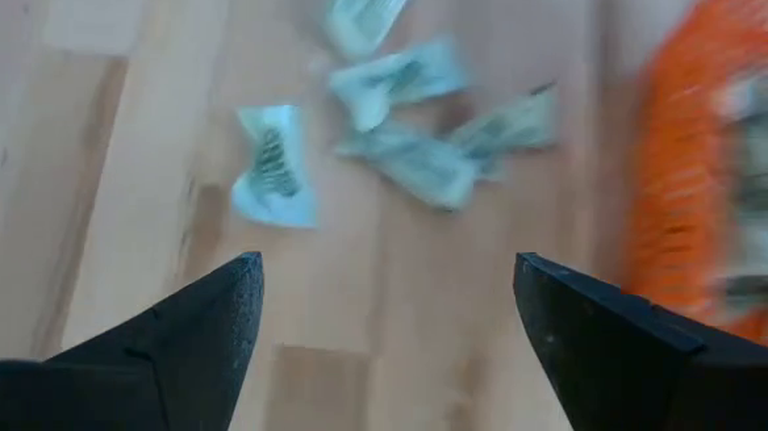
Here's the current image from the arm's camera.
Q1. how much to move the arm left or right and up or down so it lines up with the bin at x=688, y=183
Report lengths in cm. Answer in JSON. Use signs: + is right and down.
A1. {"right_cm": 11.1, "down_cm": -0.6}

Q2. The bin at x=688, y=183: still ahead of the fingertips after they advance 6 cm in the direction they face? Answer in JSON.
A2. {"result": false}

